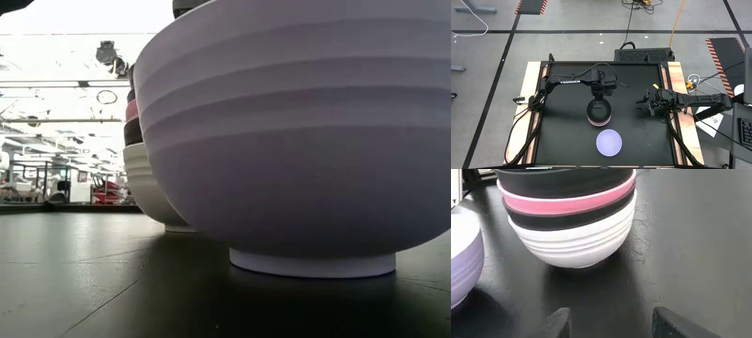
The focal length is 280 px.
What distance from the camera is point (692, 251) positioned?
1.104ft

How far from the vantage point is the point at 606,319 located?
10.45 inches

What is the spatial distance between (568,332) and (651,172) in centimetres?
54.6

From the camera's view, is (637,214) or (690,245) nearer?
(690,245)

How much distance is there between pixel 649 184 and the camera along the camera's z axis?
0.539 metres

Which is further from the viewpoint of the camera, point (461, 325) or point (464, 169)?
point (464, 169)

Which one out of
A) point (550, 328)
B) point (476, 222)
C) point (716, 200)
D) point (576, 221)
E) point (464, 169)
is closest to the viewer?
point (550, 328)

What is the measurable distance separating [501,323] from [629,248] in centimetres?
18.4

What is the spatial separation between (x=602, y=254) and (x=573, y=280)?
0.053 m

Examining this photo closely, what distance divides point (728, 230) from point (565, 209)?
224 mm

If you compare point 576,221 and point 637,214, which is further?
point 637,214

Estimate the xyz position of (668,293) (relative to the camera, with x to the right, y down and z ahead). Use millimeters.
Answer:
(68, 41, 282)

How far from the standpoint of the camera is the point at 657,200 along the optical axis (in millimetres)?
475

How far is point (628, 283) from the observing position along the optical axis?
0.304 meters

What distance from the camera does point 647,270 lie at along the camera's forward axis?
318mm

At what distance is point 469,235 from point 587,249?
15.2 cm

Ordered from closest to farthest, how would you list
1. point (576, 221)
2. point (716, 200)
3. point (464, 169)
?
1. point (576, 221)
2. point (716, 200)
3. point (464, 169)

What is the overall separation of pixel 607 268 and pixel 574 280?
4.2 centimetres

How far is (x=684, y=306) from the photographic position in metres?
0.265

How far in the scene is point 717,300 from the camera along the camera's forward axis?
0.264 metres

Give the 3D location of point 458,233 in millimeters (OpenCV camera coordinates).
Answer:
(-183, -26, 340)

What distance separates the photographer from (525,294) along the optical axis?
12.40 inches

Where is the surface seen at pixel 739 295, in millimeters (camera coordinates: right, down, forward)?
(131, 40, 267)
